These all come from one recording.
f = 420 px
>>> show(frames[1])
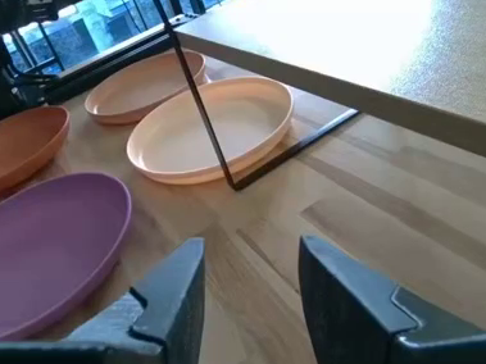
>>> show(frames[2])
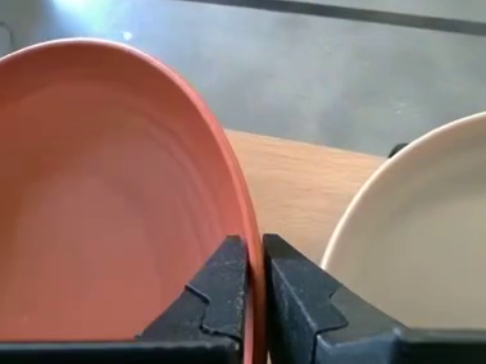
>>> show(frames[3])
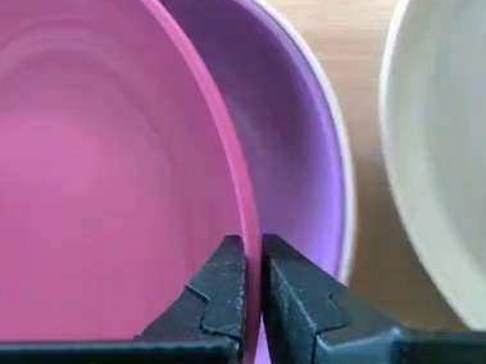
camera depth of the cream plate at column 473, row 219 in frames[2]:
17.0 cm.
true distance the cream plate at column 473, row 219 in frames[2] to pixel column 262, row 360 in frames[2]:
12.3 cm.
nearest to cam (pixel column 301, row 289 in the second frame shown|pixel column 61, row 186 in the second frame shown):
Pixel column 301, row 289 in the second frame shown.
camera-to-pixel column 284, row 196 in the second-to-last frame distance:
19.3 cm.
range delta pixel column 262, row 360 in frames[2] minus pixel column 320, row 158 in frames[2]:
-11.6 cm.
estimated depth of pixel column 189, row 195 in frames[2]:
13.7 cm.
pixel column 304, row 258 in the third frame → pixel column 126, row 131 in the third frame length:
7.9 cm.
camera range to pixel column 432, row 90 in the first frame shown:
14.8 cm.
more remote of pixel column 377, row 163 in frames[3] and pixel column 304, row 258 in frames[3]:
Pixel column 377, row 163 in frames[3].
